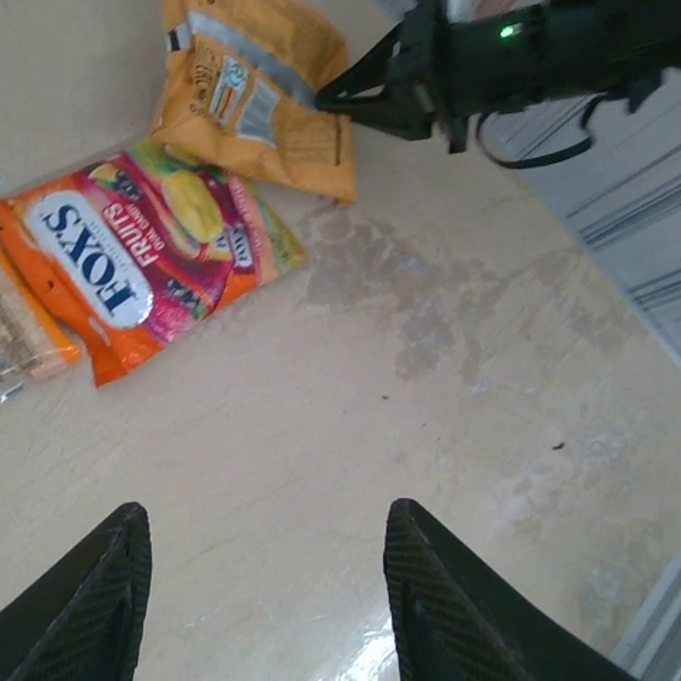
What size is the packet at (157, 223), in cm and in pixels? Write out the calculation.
Real size ≈ 15.0 cm
Opposite edges: (39, 298), (233, 175)
Apparent size = √((233 - 39)² + (298 - 175)²) = 230 px
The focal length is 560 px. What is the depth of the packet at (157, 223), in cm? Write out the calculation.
Distance = focal length × real size / apparent size = 560 × 15.0 / 230 = 36.5 cm
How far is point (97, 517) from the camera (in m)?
0.32
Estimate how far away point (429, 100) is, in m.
0.35
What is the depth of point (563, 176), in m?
0.52
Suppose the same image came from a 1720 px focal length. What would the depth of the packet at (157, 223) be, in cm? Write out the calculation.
Distance = focal length × real size / apparent size = 1720 × 15.0 / 230 = 112.2 cm
